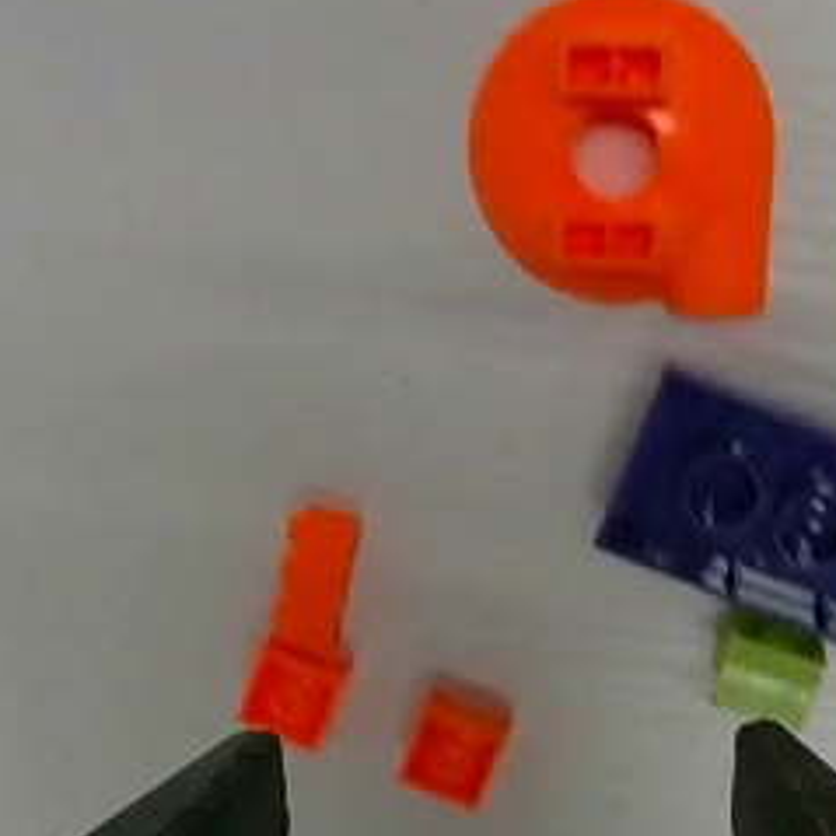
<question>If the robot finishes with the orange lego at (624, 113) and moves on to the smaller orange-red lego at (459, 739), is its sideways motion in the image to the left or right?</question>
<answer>Left.</answer>
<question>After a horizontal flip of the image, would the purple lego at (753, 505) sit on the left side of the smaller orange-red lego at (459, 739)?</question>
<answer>Yes.</answer>
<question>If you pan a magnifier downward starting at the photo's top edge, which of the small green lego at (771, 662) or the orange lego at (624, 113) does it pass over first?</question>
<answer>The orange lego.</answer>
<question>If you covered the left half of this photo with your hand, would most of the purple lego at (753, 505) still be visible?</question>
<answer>Yes.</answer>
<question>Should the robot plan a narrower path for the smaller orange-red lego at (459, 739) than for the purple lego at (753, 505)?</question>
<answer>Yes.</answer>
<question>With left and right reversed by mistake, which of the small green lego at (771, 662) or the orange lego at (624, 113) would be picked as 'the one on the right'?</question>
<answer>The orange lego.</answer>
